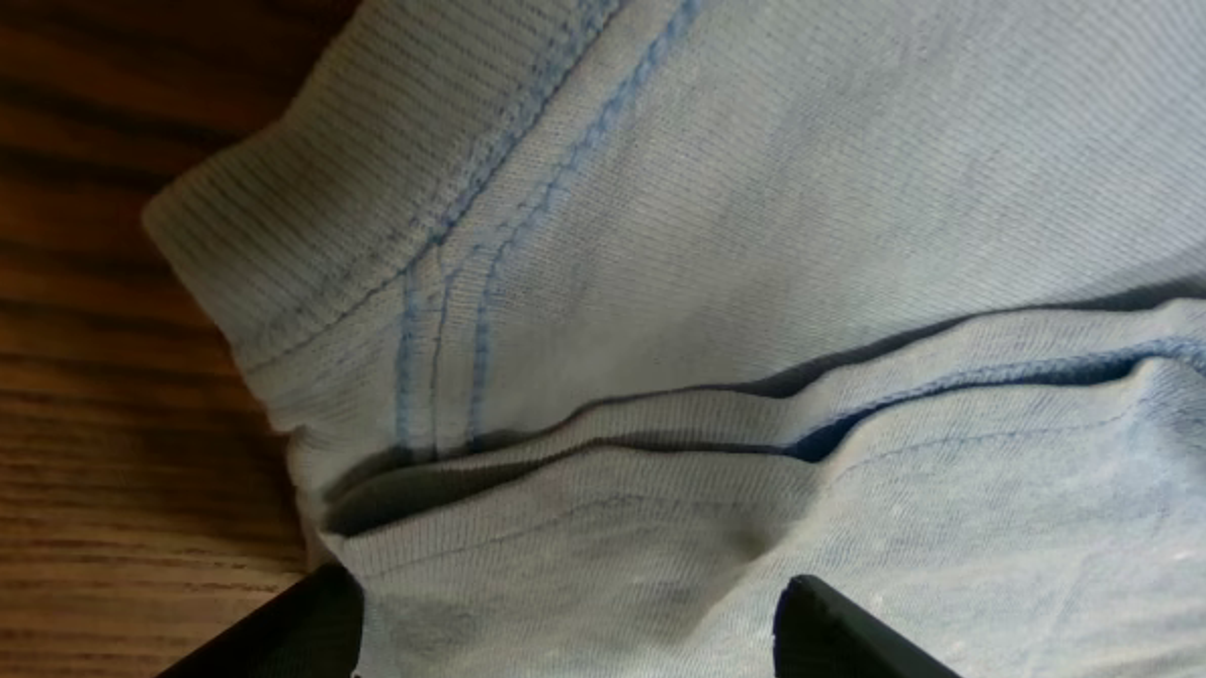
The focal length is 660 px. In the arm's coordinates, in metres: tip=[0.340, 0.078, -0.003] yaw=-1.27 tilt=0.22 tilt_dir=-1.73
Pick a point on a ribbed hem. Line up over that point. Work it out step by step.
Ribbed hem: pixel (290, 229)
Where the gripper would land: (561, 574)
Offset right in the picture ≈ -0.027 m
Offset up in the picture ≈ 0.055 m
Picture right, in the arm's axes = (cos(yaw), sin(yaw)) = (cos(-1.27), sin(-1.27)) = (0.296, -0.955)
Picture up, in the arm's axes = (-sin(yaw), cos(yaw)) = (0.955, 0.296)
Move = offset right * picture right + offset up * picture up = -0.027 * (0.296, -0.955) + 0.055 * (0.955, 0.296) = (0.045, 0.042) m
Goal = tip + move = (0.340, 0.078) + (0.045, 0.042) = (0.385, 0.120) m
Length of the move = sqrt(0.045^2 + 0.042^2) = 0.062 m
Lined up before moving (within 0.02 m)? 0.062 >= 0.02, so no
